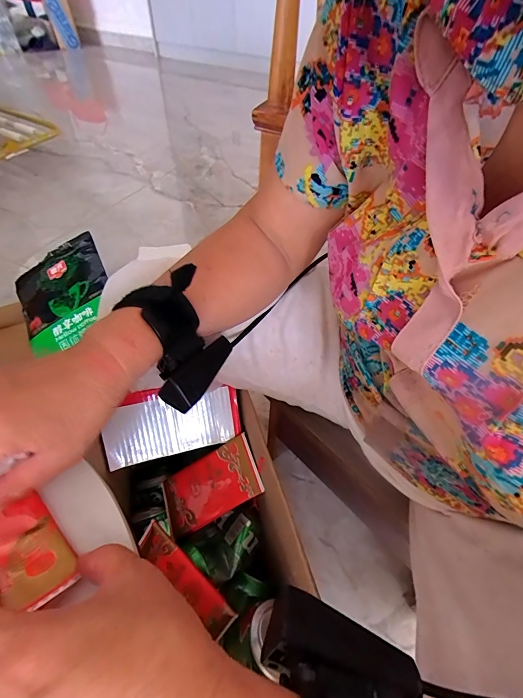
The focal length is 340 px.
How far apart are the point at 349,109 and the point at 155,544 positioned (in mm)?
477

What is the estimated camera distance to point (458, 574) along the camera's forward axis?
0.25 metres

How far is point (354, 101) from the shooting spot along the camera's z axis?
0.719 ft

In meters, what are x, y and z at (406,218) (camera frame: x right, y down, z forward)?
(0.092, -0.083, 0.218)

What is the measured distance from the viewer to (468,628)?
21.7 centimetres

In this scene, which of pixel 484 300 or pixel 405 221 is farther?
pixel 405 221

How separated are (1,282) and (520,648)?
127.8 centimetres

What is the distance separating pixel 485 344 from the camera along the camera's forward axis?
176 millimetres

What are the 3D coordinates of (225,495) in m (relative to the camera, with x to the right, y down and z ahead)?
(-0.046, 0.187, 0.436)

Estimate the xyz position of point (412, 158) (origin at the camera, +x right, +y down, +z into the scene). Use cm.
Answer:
(9.1, -11.5, 20.8)

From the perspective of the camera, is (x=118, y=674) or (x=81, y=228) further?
(x=81, y=228)

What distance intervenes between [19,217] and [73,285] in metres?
0.76

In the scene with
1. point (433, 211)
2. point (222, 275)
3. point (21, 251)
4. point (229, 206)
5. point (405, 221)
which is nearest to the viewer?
point (433, 211)

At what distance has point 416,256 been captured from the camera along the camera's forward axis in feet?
0.65

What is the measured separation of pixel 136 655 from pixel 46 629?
0.04 meters

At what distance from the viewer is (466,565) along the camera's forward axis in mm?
249

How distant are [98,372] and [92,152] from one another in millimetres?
1857

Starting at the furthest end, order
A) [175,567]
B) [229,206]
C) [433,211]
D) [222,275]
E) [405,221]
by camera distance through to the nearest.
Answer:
1. [229,206]
2. [175,567]
3. [222,275]
4. [405,221]
5. [433,211]

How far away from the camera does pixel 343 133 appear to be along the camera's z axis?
233 millimetres

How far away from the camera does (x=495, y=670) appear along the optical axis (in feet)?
0.63

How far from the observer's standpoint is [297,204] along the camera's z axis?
0.944 feet

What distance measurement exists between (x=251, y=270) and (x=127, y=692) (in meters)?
0.27

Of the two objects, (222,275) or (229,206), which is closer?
(222,275)
